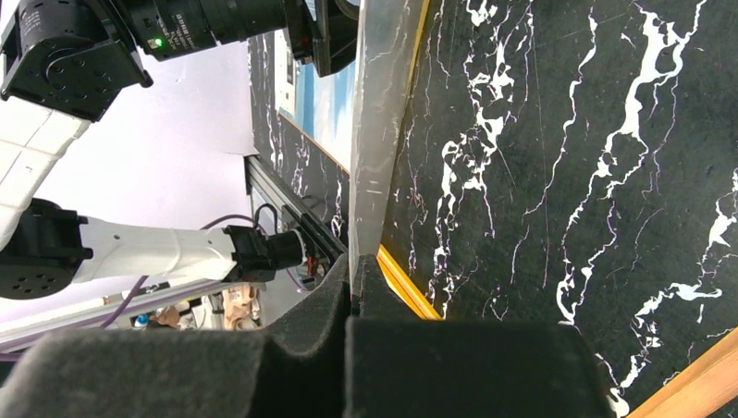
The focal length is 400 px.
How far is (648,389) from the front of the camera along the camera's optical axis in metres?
0.240

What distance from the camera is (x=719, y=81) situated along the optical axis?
0.186m

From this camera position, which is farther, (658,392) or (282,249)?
(282,249)

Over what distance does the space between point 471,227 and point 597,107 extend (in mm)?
143

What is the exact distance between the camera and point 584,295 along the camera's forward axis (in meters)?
0.266

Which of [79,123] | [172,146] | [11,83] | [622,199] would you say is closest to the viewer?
[622,199]

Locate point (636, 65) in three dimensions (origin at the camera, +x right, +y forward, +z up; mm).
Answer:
(146, 214, 78)

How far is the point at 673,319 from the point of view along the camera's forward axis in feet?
0.727

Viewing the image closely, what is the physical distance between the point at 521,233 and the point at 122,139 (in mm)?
753

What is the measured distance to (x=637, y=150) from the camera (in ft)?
0.727

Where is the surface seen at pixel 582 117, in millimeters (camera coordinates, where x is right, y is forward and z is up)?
(132, 245, 57)

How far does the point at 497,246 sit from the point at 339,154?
257 millimetres

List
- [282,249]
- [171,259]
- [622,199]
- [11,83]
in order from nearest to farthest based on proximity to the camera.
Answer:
[622,199], [11,83], [171,259], [282,249]

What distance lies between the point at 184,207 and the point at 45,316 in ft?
1.043

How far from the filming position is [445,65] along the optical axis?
335 mm

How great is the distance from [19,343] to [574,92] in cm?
89.9

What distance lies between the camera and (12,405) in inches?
1.15

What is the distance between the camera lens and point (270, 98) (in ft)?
2.338

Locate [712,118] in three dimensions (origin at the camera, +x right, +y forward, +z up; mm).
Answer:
(167, 190, 44)

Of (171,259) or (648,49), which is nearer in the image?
(648,49)

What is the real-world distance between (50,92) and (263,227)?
2.100 ft

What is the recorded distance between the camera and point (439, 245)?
387mm
